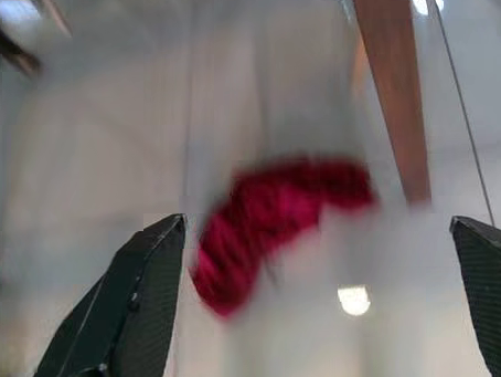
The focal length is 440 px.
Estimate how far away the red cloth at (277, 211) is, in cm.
84.6
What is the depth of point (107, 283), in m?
0.079
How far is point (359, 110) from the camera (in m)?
0.895
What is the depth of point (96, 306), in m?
0.074
